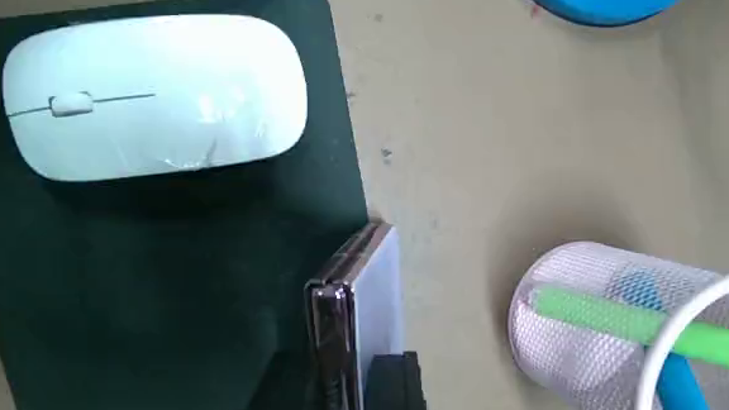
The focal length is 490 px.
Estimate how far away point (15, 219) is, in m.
0.197
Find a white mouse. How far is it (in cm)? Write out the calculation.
Position in the image: (157, 95)
Endpoints: (5, 111), (303, 79)
Size in pixels = sqrt((303 - 5)**2 + (111 - 79)**2) = 300 px
True size ~ 11.0 cm
Depth = focal length * true size / size in pixels = 490 * 11.0 / 300 = 18.0 cm
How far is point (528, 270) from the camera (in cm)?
24.8
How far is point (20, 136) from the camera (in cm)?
18.0
